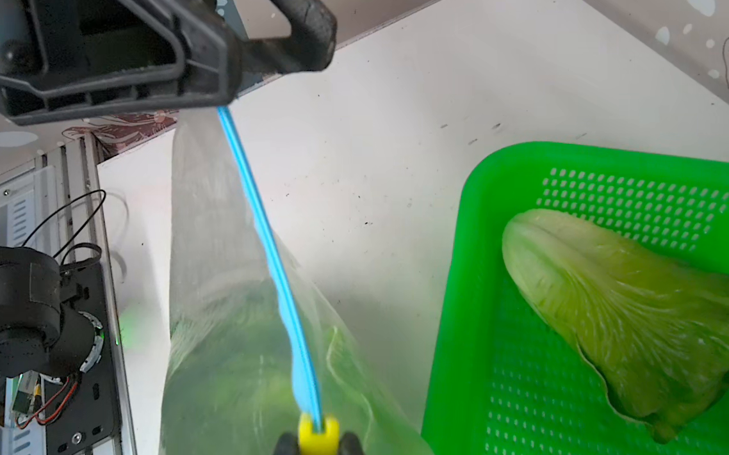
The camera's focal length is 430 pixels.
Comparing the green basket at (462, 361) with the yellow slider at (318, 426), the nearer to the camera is the yellow slider.
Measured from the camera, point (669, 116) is 52.0 cm away.
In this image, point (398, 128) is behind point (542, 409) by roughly 16.0 cm.
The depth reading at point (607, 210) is 41.9 cm.
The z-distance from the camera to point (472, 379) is 37.5 cm.
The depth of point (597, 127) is 52.2 cm.
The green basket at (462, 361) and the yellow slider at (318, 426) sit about 27.0 cm from each other.
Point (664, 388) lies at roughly 30.6 cm from the camera.
